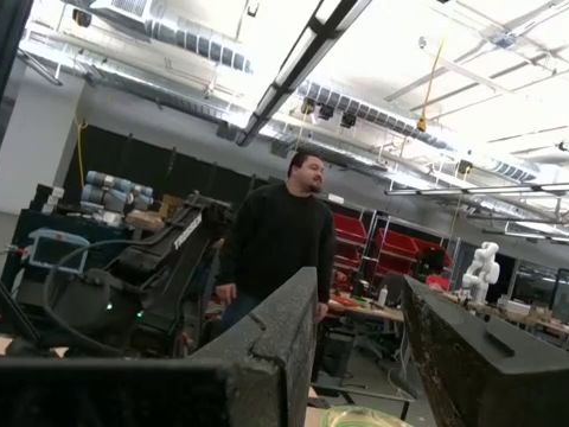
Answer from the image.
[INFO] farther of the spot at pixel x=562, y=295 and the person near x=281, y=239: the spot at pixel x=562, y=295
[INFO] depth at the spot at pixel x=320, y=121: 15.0 feet
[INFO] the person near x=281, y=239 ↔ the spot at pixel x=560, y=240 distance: 16.1 feet
